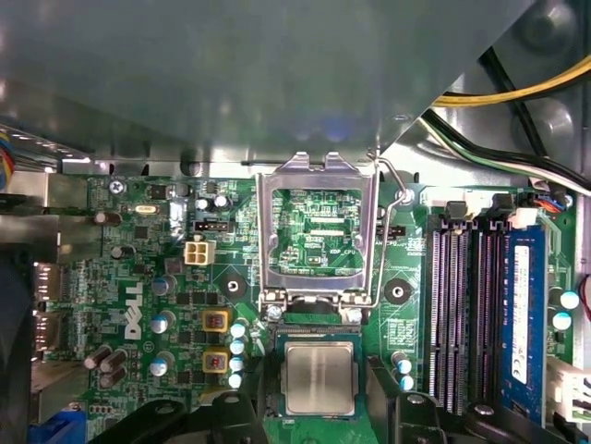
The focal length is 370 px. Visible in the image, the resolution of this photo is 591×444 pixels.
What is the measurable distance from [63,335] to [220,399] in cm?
10.2

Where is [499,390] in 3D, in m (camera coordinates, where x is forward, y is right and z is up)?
(0.157, 0.088, -0.071)

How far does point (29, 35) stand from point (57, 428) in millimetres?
165

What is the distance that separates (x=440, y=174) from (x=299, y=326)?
9.7 centimetres

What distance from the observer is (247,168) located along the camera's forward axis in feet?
0.574

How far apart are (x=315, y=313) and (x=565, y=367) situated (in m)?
0.105

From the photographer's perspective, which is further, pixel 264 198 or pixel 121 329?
pixel 121 329

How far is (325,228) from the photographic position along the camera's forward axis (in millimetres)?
167

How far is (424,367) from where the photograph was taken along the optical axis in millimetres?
164

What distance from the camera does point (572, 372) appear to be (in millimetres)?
143

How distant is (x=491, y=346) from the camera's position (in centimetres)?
15.8

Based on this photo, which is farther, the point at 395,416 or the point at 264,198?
the point at 264,198

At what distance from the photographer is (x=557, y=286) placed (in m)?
0.160

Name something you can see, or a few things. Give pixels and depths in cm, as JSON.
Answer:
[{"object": "green circuit board", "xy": [139, 260], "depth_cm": 17.0}]

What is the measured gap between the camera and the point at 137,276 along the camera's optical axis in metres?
0.169

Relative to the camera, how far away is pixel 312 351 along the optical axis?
0.159m

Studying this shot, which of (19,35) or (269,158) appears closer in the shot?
(19,35)

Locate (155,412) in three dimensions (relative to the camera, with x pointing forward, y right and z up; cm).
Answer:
(9.7, -3.8, -5.0)
